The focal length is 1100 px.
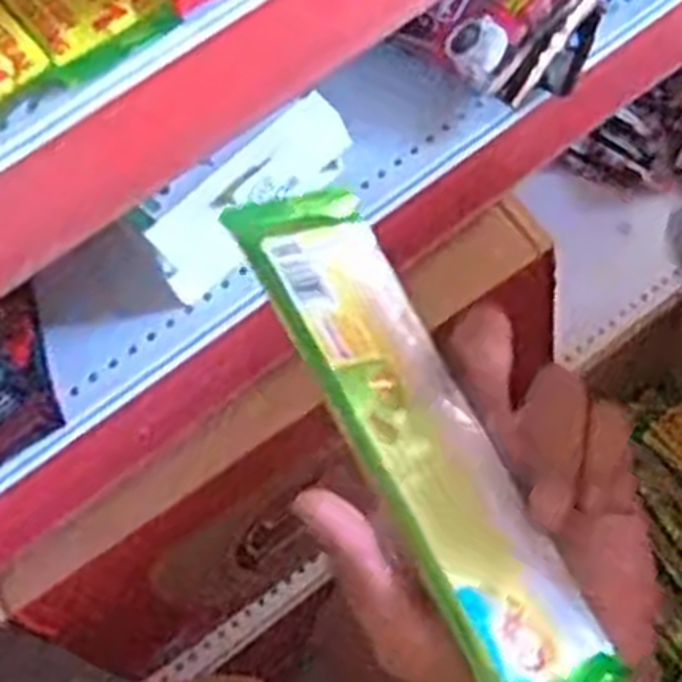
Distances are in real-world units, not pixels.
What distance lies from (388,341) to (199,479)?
345 mm

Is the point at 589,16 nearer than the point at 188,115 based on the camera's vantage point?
No

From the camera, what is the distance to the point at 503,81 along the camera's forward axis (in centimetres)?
63.7

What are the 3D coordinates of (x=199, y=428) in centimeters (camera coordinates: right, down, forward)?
(-8.5, 5.3, 69.9)

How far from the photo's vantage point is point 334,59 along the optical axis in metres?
0.506

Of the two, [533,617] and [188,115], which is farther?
[188,115]

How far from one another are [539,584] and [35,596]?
411 mm

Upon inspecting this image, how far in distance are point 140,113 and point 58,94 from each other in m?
0.041

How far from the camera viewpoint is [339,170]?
652 mm

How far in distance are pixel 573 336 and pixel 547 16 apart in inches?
14.07

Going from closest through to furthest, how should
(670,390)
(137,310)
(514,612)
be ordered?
(514,612) < (137,310) < (670,390)

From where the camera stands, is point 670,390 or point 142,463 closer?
point 142,463

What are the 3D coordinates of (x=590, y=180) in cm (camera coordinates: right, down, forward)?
(22.2, -14.3, 95.6)

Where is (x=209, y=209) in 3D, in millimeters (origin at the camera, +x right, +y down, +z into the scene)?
(-67, -68, 580)

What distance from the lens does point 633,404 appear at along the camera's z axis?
3.056 feet

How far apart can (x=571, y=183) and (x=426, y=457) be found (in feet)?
2.117

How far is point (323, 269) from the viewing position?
0.391 meters

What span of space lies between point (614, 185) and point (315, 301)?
2.107ft

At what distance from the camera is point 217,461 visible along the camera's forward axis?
702 millimetres

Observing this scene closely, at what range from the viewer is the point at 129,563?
2.342 feet

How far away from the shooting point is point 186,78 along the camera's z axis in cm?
48.5

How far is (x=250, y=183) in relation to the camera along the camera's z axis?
58.7 cm

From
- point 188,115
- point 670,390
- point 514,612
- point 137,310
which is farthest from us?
point 670,390
